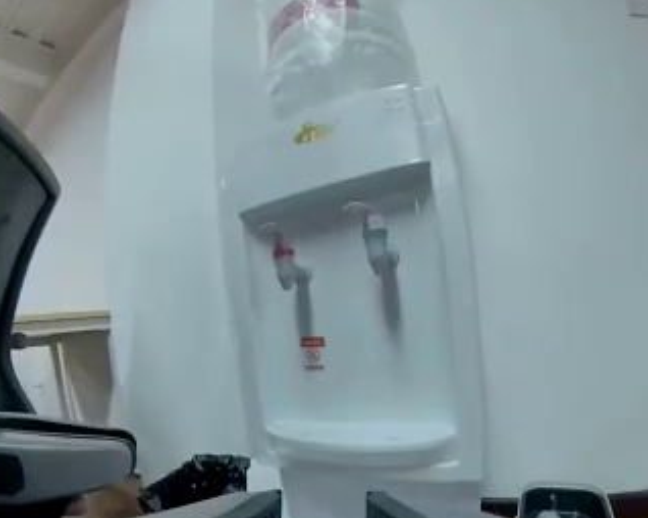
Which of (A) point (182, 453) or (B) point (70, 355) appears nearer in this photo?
(A) point (182, 453)

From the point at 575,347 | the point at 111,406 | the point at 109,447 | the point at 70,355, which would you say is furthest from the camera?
the point at 70,355

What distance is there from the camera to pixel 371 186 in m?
0.353

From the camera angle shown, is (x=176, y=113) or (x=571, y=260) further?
(x=176, y=113)

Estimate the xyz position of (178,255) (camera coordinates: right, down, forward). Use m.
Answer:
(-0.358, -0.019, 0.733)

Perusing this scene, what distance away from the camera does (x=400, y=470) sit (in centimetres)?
27.5

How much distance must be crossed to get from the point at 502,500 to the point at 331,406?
22.18 inches

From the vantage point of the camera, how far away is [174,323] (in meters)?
0.714

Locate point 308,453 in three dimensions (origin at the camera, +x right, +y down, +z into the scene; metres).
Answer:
(-0.019, 0.226, 0.311)

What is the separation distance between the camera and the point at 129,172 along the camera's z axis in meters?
0.889

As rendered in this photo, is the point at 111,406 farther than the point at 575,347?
Yes

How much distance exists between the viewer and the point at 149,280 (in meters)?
0.776

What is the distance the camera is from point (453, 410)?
0.281 metres

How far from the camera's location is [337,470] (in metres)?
0.304

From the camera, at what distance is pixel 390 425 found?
315 mm

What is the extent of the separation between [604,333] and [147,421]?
1202mm

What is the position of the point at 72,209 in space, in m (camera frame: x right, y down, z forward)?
(-1.197, -0.306, 1.288)

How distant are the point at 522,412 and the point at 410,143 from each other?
0.617 m

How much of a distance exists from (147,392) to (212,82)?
858 mm

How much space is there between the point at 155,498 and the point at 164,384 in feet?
1.096

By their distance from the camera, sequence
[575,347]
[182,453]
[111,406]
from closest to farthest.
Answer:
[575,347], [182,453], [111,406]

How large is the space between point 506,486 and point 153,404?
0.957 meters

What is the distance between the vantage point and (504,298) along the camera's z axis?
0.623 m
